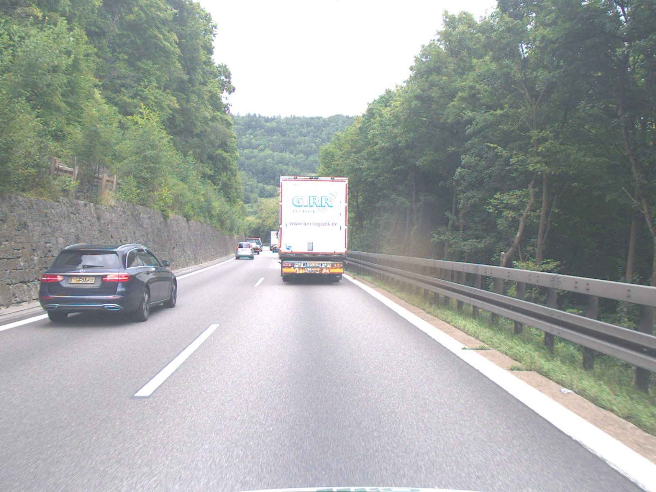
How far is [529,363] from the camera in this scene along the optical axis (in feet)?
28.3

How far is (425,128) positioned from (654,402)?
92.5 feet

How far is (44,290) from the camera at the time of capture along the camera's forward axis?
1060 cm

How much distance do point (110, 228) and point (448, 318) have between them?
1512cm

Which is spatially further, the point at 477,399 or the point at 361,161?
the point at 361,161

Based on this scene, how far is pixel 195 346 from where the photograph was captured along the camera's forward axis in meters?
10.3

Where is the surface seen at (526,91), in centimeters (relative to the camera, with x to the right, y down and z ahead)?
(652, -485, 2168)

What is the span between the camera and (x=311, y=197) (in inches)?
953

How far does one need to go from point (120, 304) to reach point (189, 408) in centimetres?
535

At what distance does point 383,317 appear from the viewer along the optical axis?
14456 millimetres

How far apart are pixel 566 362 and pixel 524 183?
16.9m

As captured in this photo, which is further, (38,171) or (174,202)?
(174,202)

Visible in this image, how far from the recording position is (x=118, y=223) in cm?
2583

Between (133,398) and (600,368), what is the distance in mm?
5487

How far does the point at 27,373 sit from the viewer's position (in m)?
8.20

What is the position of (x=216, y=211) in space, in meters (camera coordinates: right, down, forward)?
(-10.60, -3.14, 63.07)

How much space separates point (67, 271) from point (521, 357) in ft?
24.0

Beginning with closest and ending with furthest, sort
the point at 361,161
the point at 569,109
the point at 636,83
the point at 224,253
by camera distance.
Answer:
the point at 636,83 → the point at 569,109 → the point at 361,161 → the point at 224,253

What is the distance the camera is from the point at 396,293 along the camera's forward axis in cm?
2115

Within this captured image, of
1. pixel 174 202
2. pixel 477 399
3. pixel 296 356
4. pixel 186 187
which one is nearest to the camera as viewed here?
pixel 477 399

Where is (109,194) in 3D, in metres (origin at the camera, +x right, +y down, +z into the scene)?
(-8.64, -1.93, 26.23)

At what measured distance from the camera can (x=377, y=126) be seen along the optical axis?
147 feet

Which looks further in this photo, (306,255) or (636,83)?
(306,255)
